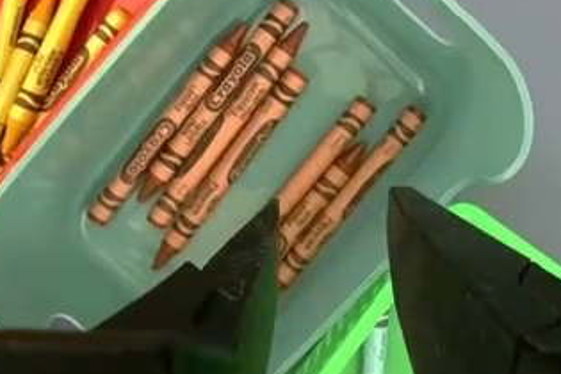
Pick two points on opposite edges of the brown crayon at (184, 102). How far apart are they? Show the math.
Physical size: about 8.9 cm
Endpoints: (94, 220), (244, 25)
Apparent size = sqrt((244 - 94)^2 + (220 - 25)^2) = 246 px
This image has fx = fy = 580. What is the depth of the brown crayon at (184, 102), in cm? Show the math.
Distance from the camera = focal length * physical size / apparent size = 580 * 8.9 / 246 = 21.0 cm
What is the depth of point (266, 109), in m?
0.21
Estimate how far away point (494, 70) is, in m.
0.16
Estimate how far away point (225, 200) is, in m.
0.21
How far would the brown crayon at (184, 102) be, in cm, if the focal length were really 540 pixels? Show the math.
Distance from the camera = focal length * physical size / apparent size = 540 * 8.9 / 246 = 19.5 cm
